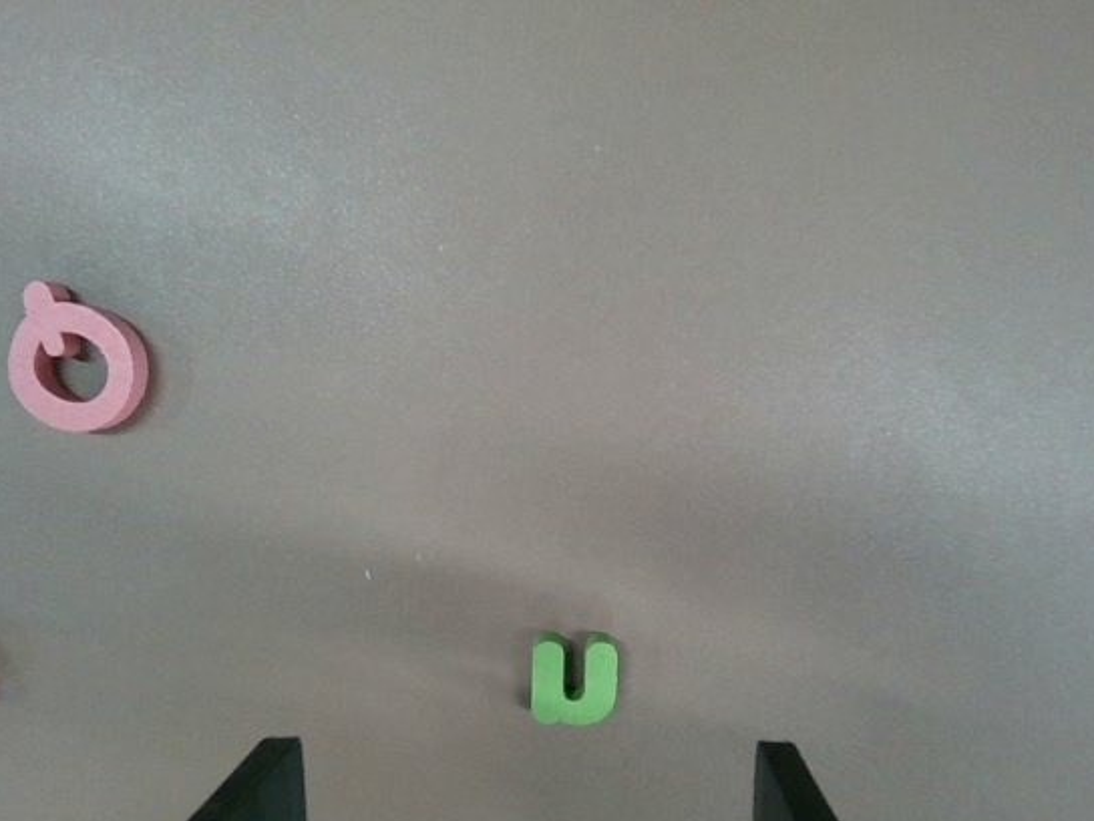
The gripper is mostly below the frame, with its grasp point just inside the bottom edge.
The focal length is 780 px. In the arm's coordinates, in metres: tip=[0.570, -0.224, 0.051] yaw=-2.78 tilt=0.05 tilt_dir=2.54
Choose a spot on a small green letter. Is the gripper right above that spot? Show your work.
Small green letter: at (556, 703)
Going straight down, the gripper lands at: (534, 694)
Gap right in the picture ≈ 0.006 m
Gap up in the picture ≈ -0.002 m
Picture right, in the arm's axes = (cos(yaw), sin(yaw)) = (cos(-2.78), sin(-2.78)) = (-0.935, -0.354)
Picture up, in the arm's axes = (-sin(yaw), cos(yaw)) = (0.354, -0.935)
Move = gap right × picture right + gap up × picture up = 0.006 × (-0.935, -0.354) + (-0.002) × (0.354, -0.935) = (-0.006, 0.000) m
New position = tip + move = (0.570, -0.224) + (-0.006, 0.000) = (0.564, -0.224) m
Distance to move = √((-0.006)² + 0.000²) = 0.006 m
Lined up (within 0.02 m)? 0.006 < 0.02, so yes
